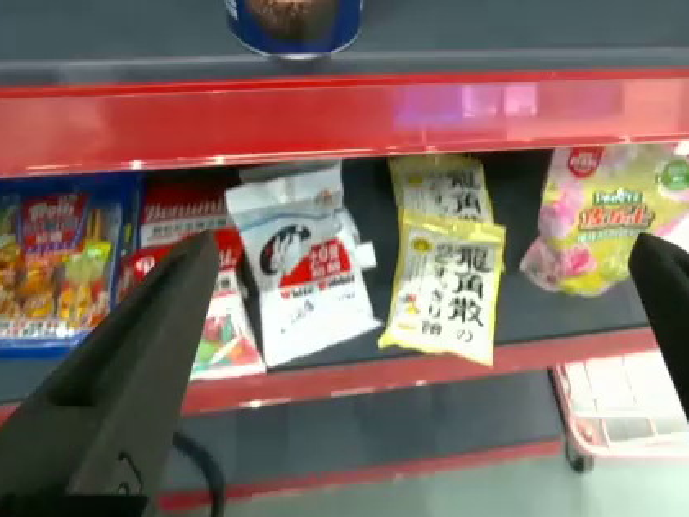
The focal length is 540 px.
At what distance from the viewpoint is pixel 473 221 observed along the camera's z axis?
2.273ft

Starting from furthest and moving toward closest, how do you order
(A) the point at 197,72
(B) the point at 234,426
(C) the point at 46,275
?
(B) the point at 234,426 > (C) the point at 46,275 > (A) the point at 197,72

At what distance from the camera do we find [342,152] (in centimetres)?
27.3

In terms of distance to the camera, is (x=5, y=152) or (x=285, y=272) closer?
(x=5, y=152)

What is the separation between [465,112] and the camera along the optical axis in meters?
0.270

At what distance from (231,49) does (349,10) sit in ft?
0.188

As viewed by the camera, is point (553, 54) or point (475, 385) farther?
point (475, 385)

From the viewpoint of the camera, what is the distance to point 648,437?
3.291 ft

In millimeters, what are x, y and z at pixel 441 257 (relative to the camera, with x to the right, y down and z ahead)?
(121, 0, 662)

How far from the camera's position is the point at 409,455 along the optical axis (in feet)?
3.086

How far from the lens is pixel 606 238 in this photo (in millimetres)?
597

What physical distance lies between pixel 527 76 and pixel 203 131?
16.1cm

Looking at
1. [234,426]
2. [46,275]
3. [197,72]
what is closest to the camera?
[197,72]

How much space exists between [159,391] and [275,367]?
20.73 inches

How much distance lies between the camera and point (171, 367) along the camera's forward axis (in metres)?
0.098

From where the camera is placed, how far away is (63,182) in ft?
2.235

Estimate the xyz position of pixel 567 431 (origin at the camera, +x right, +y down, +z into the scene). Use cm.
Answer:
(41.5, 32.2, 96.7)

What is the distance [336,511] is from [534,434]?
0.394 m

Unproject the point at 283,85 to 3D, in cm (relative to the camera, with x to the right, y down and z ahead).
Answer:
(-2.7, -8.0, 25.2)

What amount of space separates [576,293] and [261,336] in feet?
1.303

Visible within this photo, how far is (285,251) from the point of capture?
0.633 metres

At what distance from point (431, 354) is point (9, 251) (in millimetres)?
494

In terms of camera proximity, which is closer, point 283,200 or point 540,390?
point 283,200
